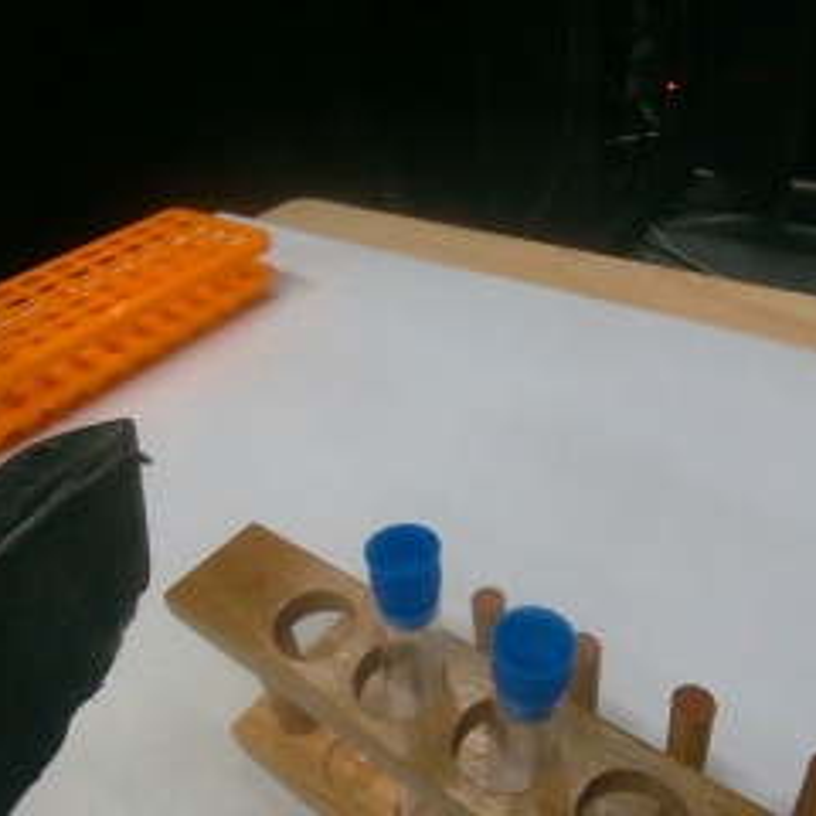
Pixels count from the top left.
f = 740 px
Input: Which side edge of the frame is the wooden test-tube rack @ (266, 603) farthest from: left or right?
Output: Right.
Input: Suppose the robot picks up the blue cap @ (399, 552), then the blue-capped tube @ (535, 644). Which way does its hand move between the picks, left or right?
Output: Right.
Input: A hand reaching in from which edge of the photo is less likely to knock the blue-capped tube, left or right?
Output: Left.
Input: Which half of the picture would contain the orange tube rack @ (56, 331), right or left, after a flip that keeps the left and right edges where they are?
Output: Left.
